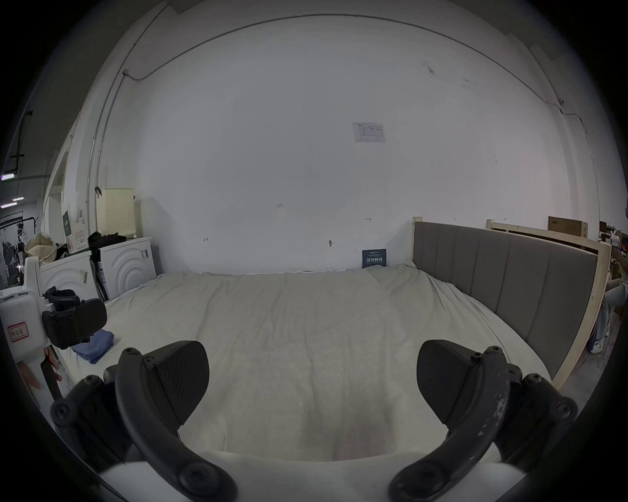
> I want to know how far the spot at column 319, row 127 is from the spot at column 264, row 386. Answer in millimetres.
1420 millimetres
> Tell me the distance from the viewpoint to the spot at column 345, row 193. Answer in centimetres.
120.2 centimetres
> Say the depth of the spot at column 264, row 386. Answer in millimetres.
348 millimetres
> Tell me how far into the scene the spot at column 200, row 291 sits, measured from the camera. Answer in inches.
35.2 inches
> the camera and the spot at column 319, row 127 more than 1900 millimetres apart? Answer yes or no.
no
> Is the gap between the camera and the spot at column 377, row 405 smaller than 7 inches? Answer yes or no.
no
